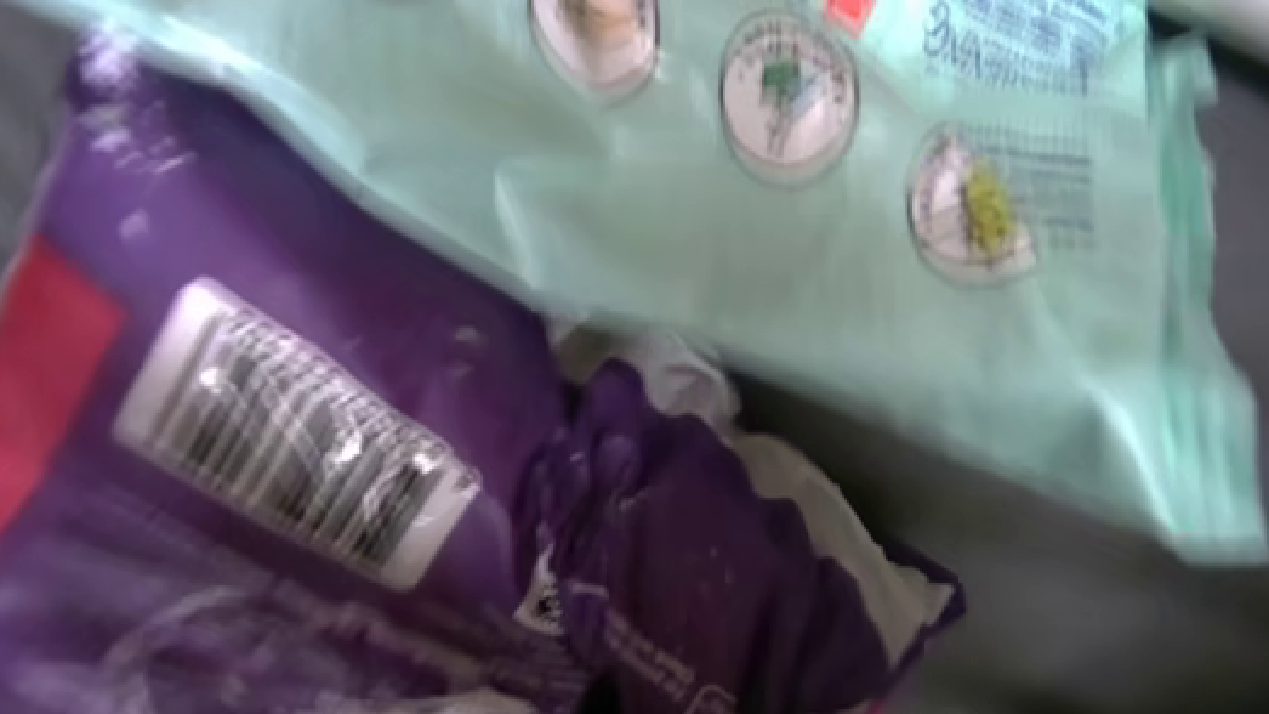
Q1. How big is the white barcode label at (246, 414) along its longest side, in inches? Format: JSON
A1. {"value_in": 2.3}

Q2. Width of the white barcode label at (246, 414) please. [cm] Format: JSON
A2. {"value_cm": 3.0}

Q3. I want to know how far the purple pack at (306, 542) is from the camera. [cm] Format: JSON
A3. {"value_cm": 13.6}

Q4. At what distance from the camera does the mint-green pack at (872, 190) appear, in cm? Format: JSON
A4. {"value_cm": 13.3}

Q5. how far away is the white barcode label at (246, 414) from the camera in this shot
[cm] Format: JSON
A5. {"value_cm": 13.3}

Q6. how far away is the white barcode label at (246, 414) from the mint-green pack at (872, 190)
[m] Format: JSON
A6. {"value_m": 0.113}

